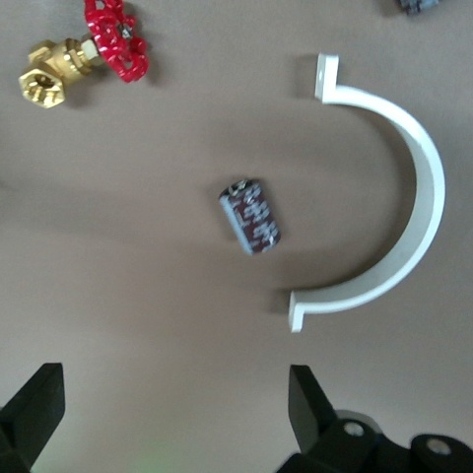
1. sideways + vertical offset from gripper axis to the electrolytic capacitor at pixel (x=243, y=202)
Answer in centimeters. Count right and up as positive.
[3.9, 7.9]
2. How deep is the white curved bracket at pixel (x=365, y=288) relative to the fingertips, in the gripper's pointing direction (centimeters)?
12.8
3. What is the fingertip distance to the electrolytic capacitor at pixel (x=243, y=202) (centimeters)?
13.4
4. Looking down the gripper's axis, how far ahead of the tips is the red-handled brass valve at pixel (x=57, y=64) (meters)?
0.075
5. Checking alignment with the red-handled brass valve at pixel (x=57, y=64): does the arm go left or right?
left
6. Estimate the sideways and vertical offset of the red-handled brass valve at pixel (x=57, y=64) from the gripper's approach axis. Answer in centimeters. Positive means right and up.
[-7.5, 16.1]
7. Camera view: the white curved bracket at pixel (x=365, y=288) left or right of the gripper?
right
